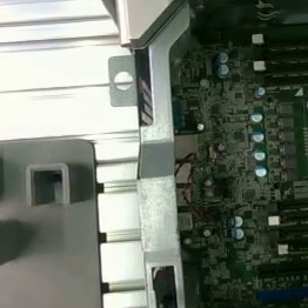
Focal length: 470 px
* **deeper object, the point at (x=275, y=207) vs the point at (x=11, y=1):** The point at (x=11, y=1)
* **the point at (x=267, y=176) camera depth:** 35.0 cm
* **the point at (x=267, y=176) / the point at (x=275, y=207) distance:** 2.5 cm
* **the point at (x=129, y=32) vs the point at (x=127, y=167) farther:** The point at (x=127, y=167)
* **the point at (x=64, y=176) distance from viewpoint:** 34.1 cm
